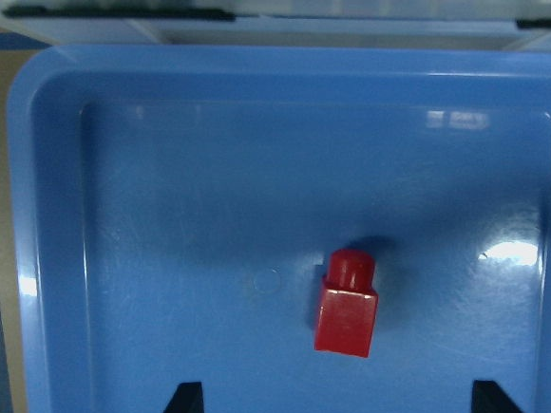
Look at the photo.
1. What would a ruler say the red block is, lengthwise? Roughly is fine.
2in
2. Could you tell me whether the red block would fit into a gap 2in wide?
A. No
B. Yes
B.
